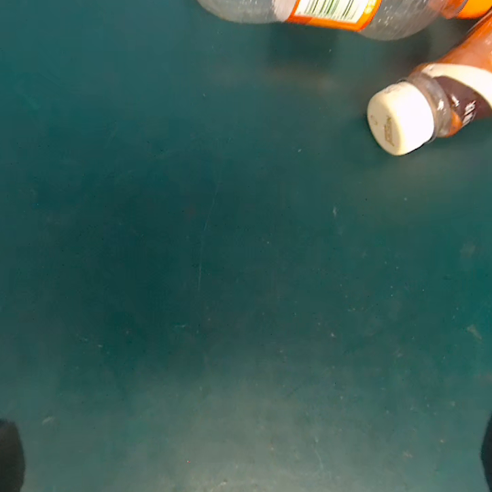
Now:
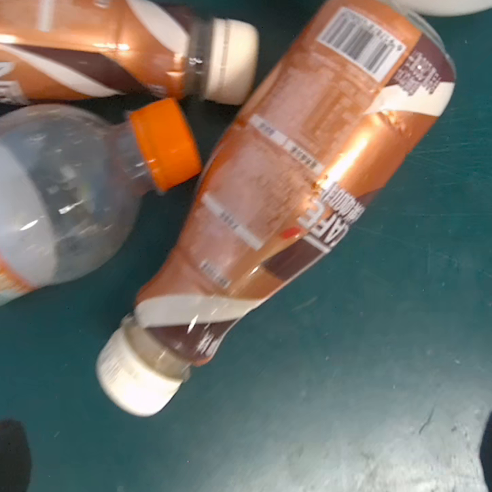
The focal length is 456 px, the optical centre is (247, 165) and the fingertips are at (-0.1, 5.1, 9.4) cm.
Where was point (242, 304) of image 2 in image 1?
out of view
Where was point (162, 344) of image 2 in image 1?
[444, 95]
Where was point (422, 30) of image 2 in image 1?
out of view
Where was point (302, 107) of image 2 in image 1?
out of view
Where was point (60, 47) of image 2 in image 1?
out of view
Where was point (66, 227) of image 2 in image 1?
out of view
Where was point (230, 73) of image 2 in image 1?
out of view
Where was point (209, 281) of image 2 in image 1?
out of view
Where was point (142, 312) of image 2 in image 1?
[431, 70]
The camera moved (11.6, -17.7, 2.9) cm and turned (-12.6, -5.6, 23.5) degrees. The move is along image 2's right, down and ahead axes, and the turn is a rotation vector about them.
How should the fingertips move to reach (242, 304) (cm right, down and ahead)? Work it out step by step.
Same point in image 1: out of view, so can't triangulate
Depth: about 16.3 cm
Right of the camera: about -0.2 cm
Down from the camera: about 4.6 cm
Offset = (right, down, depth) - fingertips = (-0.2, 4.6, 16.3) - (-0.1, 5.1, 9.4) = (-0.1, -0.5, 6.9) cm
Between the fingers? no
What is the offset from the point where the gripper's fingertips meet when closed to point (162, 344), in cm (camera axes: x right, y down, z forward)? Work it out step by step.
Same point in image 1: (444, 95)
Lens distortion: small
Corrected for the turn = (444, 95) rotated by (12.6, 5.6, -23.5) degrees = (444, -111)
Disparity in y = -111 - 344 = -455 px
Pixels from centre = -111 - 165 = -276 px
Depth = (focal length * move down - pixels from centre * move ahead) / disparity = (456 * (-17.7) - (-276) * 2.9) / (-455) = (-8071.2 - (-800.4)) / (-455) = -7270.8 / (-455) = 16.0 cm
Right of the camera: about -3.0 cm
Down from the camera: about 5.9 cm
Offset = (right, down, depth) - fingertips = (-3.0, 5.9, 16.0) - (-0.1, 5.1, 9.4) = (-2.9, 0.8, 6.6) cm
Between the fingers? no
